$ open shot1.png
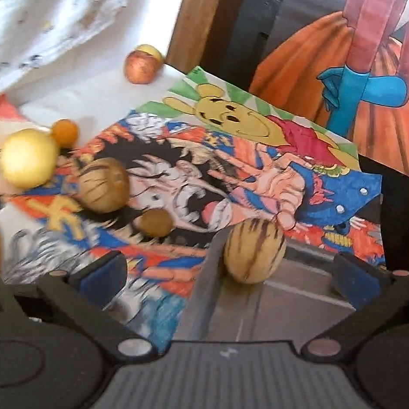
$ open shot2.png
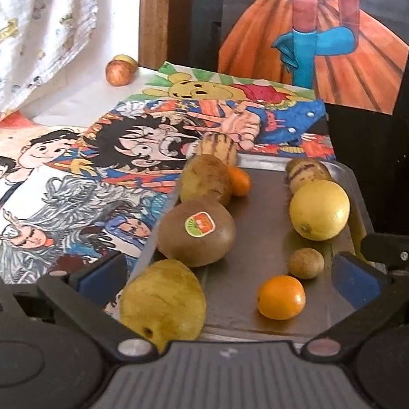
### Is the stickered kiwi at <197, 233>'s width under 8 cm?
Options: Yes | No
Yes

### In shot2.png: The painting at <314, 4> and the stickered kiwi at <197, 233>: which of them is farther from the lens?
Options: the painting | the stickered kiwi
the painting

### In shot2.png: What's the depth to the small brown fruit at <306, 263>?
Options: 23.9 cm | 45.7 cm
23.9 cm

